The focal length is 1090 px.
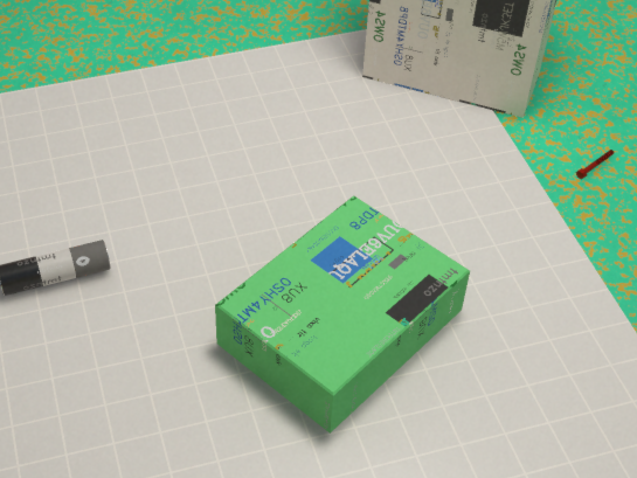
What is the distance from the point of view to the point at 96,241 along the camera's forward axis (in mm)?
501

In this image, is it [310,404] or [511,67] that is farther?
[511,67]

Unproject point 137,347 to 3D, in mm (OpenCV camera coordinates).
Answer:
(-80, 48, 477)

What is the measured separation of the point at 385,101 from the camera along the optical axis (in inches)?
23.44

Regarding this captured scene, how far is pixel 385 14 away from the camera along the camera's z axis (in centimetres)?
57.3

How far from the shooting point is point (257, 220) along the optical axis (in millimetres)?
532

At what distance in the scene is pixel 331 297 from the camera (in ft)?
1.521

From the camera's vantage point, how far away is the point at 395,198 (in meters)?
0.546

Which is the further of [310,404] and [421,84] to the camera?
[421,84]

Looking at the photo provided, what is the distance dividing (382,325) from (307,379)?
0.133 ft

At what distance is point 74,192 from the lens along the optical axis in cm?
54.0

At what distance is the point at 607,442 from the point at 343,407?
4.32 inches

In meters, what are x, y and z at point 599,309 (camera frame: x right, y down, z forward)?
(0.127, 0.032, 0.503)

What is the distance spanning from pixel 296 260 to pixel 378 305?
0.139 feet

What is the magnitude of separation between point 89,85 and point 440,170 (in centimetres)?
19.7

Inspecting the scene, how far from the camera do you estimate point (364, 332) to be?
45.2 centimetres
